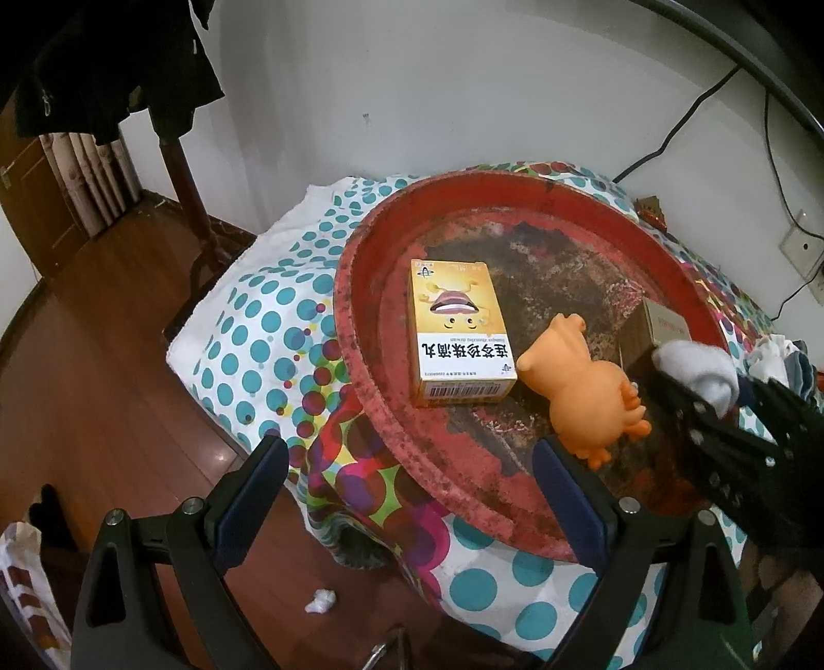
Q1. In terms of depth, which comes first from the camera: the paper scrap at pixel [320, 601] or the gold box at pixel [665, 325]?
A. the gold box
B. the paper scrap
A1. A

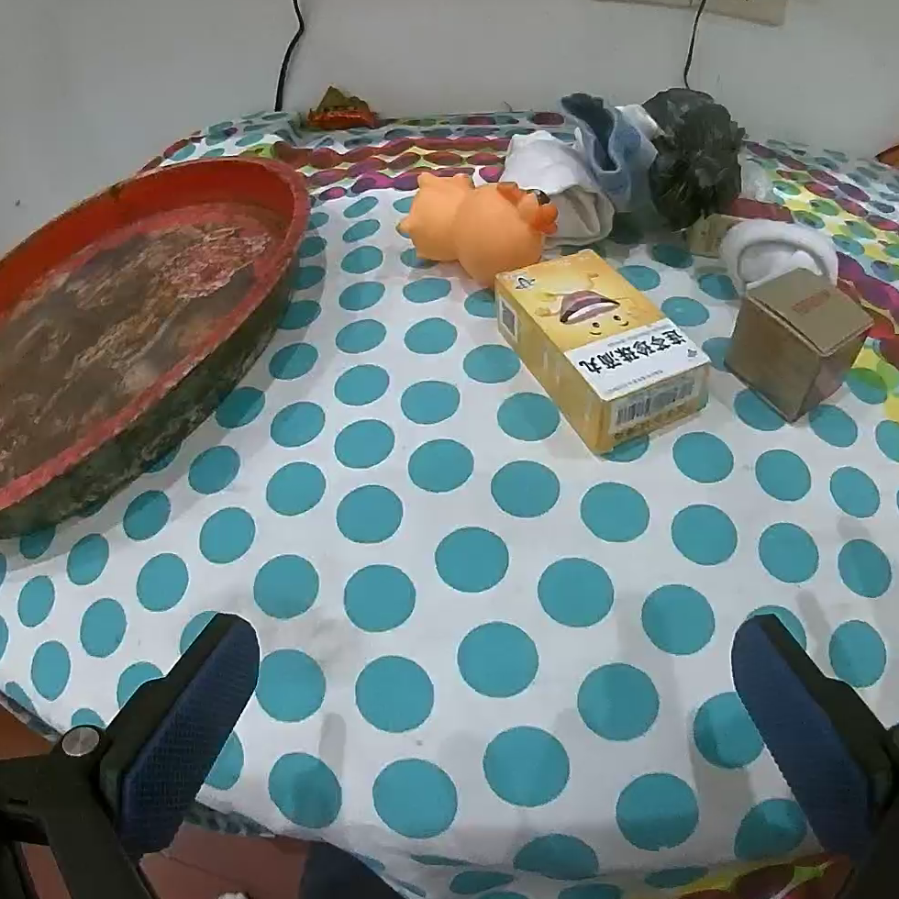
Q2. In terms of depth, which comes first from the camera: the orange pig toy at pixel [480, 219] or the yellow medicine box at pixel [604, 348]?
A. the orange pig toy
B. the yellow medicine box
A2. B

